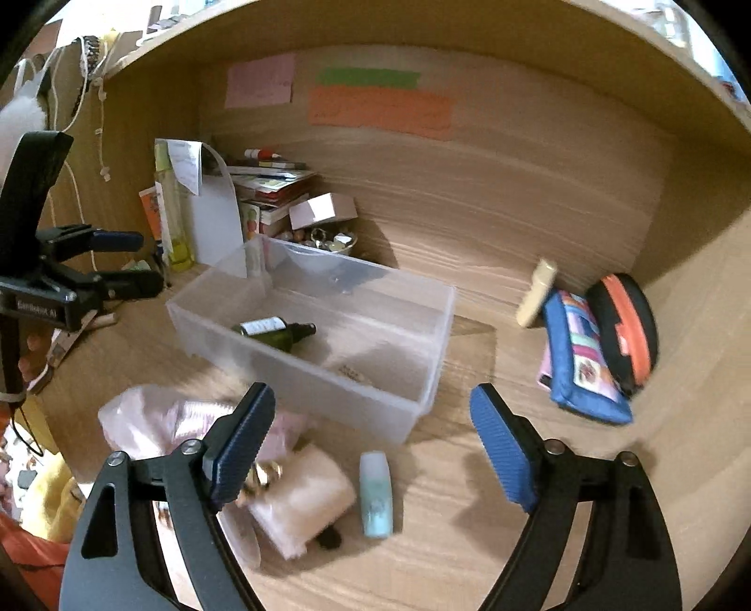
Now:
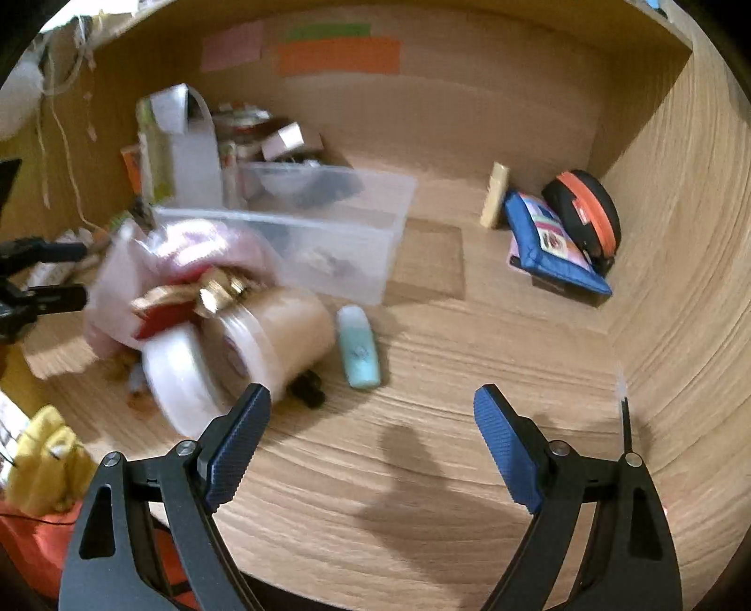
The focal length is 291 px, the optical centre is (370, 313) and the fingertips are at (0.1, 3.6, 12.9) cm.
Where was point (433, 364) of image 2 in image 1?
[445, 513]
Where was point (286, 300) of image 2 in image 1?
[310, 479]
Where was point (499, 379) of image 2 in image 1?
[505, 528]
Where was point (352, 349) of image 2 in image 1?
[371, 503]
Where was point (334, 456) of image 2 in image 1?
[345, 590]
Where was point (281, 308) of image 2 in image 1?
[306, 490]
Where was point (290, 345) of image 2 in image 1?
[312, 522]
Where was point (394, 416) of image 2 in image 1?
[402, 561]
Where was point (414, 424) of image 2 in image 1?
[419, 569]
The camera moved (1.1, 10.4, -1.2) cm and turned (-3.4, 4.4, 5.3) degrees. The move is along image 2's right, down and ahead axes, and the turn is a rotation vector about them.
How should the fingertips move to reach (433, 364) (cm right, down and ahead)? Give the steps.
Match in image 1: (445, 513)
Lens distortion: too large to triangulate
Depth: about 21.3 cm
Right of the camera: about 4.8 cm
Down from the camera: about 3.9 cm
From the fingertips = (right, down, depth) - fingertips = (4.8, 3.9, 21.3) - (0.1, 3.6, 12.9) = (4.7, 0.3, 8.4) cm
Would closing now pinch that exact spot? no
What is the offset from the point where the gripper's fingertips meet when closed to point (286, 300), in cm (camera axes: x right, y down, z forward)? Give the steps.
Match in image 1: (310, 479)
Lens distortion: too large to triangulate
Depth: about 16.9 cm
Right of the camera = (x - centre x) * depth / focal length = (286 - 370) * 16.9 / 291 = -4.9 cm
Down from the camera = (y - centre y) * depth / focal length = (300 - 313) * 16.9 / 291 = -0.8 cm
From the fingertips = (right, down, depth) - fingertips = (-4.9, -0.8, 16.9) - (0.1, 3.6, 12.9) = (-5.0, -4.4, 4.0) cm
Would closing now pinch that exact spot? no
